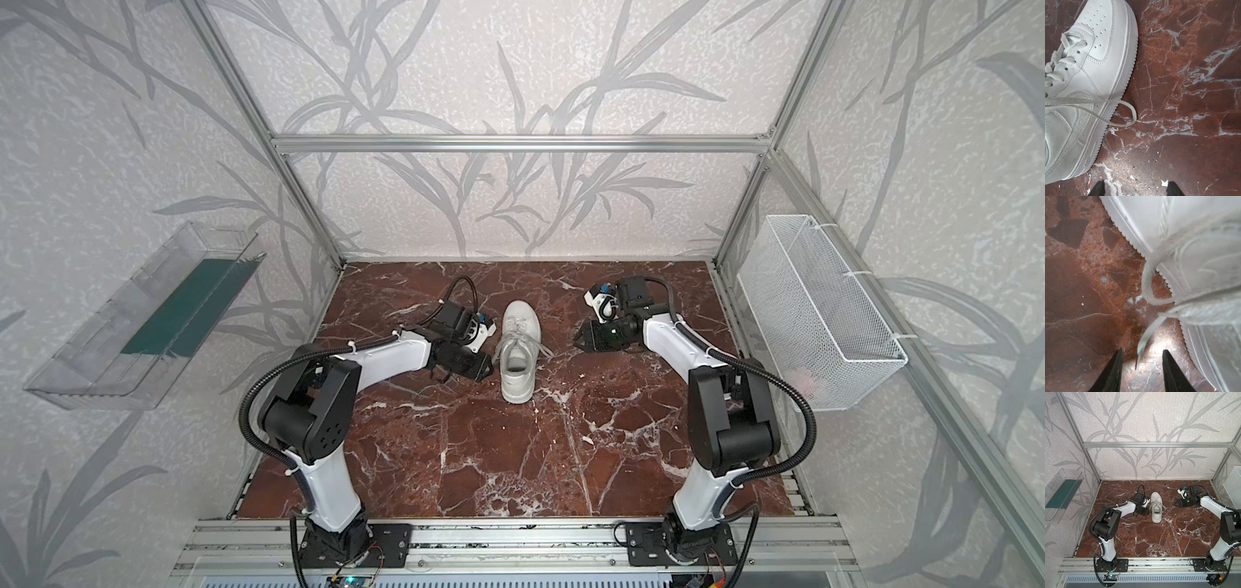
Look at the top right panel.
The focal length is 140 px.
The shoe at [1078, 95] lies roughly 125 millimetres from the fingertips.
